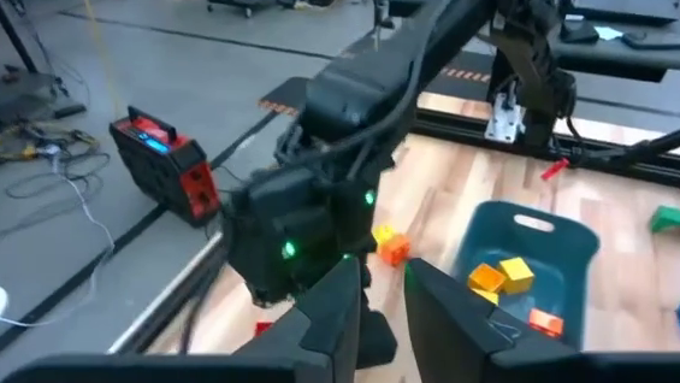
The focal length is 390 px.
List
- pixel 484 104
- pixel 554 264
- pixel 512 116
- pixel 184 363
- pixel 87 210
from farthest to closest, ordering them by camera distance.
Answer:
pixel 87 210 > pixel 484 104 > pixel 512 116 > pixel 554 264 > pixel 184 363

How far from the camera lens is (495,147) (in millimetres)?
719

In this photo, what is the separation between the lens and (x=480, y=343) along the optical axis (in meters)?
0.059

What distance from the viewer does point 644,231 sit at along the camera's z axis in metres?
0.551

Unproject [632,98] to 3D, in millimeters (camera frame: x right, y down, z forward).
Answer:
(1977, -630, 2591)

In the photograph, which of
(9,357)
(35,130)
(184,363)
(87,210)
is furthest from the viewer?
(35,130)

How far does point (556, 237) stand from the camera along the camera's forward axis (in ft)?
1.575

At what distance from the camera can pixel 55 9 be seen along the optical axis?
14.984 ft

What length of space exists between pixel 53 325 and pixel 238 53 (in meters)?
2.635

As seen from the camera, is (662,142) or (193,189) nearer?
(662,142)

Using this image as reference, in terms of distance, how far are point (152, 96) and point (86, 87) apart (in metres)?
0.614

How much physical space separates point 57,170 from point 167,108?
2.593 feet

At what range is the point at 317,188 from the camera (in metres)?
0.269

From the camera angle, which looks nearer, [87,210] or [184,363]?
[184,363]

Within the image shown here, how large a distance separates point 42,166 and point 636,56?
2.741 meters

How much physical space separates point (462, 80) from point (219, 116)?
5.577ft

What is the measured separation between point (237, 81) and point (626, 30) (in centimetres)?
257.3

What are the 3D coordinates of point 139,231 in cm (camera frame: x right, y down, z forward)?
(-92.6, 18.7, 180.4)

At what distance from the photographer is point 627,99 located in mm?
2580

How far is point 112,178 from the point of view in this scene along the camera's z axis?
212.4 cm

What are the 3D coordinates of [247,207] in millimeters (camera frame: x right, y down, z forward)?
(-59, 11, 253)

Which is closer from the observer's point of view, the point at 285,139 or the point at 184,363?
the point at 184,363

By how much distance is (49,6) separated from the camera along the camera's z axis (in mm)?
4645
